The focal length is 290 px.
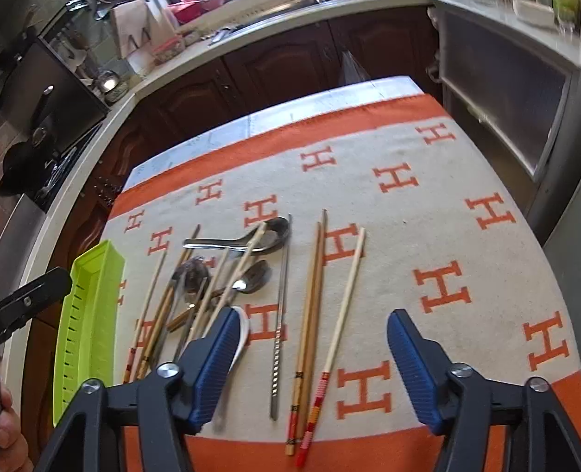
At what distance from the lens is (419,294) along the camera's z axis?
9.22 inches

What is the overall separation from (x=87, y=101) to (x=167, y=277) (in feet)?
2.796

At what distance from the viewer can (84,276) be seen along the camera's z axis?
0.417m

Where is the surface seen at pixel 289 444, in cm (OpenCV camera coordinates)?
(-0.4, 17.5, 19.1)

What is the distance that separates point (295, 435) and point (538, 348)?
0.741 feet

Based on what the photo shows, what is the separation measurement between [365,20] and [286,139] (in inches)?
25.70

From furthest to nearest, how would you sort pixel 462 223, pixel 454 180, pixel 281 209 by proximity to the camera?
pixel 281 209 → pixel 454 180 → pixel 462 223

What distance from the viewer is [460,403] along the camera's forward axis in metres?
0.056

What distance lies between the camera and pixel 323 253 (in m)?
0.295

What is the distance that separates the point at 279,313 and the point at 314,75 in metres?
0.872

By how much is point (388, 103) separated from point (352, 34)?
0.557m

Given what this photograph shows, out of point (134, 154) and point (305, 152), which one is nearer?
point (305, 152)

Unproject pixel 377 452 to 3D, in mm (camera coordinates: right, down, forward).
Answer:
(66, 172, 169)

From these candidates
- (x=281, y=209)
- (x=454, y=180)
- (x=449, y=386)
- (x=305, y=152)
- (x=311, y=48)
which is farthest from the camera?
(x=311, y=48)

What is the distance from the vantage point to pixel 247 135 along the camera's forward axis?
1.643 feet

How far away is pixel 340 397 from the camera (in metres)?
0.208

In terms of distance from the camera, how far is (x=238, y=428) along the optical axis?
0.711 ft

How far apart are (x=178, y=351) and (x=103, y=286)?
0.583 feet

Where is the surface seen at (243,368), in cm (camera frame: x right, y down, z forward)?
(-4.7, 12.7, 25.3)

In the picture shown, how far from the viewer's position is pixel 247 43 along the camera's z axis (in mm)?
759

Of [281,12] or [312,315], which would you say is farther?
[281,12]

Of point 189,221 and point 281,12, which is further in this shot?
point 281,12

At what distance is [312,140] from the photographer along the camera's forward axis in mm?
417
